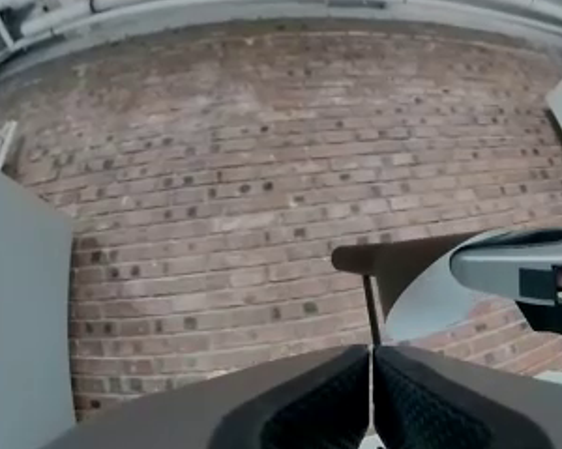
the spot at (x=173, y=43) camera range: 50 in
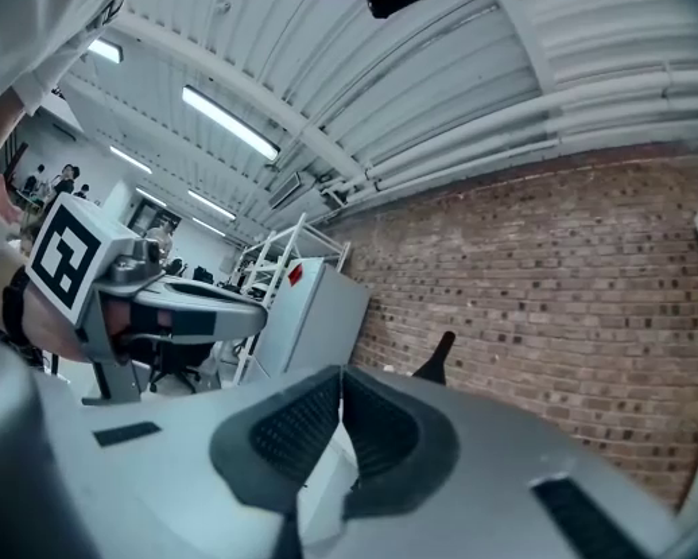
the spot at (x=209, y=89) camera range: 55 in
